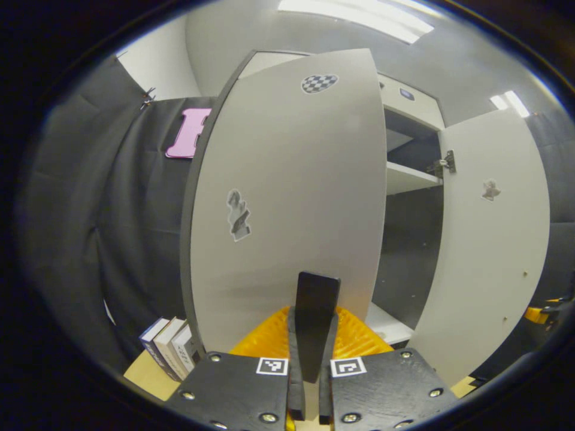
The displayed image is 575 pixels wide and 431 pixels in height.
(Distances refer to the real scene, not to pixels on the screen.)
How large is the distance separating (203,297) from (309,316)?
103 mm

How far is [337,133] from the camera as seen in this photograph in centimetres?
14.0

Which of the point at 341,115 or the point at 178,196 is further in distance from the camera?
the point at 178,196

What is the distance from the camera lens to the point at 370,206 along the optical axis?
13.2 centimetres

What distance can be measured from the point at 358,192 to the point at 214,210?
120mm

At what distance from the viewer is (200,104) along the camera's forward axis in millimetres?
559

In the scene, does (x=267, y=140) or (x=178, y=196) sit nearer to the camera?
(x=267, y=140)

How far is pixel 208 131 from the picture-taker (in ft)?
0.539

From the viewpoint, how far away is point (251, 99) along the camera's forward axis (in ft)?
0.517

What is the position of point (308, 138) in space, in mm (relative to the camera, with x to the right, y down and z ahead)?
(16, -72, 145)

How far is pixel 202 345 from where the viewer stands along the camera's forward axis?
15.0 cm

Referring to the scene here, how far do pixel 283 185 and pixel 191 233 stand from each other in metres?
0.098

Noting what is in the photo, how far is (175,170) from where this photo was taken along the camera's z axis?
0.533 m

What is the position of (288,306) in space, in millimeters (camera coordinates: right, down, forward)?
(-1, 85, 141)

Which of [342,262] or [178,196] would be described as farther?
[178,196]

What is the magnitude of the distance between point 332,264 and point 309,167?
0.286 feet

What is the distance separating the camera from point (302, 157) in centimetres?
14.6

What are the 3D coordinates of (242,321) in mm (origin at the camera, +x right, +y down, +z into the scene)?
(-46, 112, 153)

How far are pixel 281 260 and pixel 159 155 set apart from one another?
64.6cm

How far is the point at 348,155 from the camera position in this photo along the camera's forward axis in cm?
13.8

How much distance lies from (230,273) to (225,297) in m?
0.029
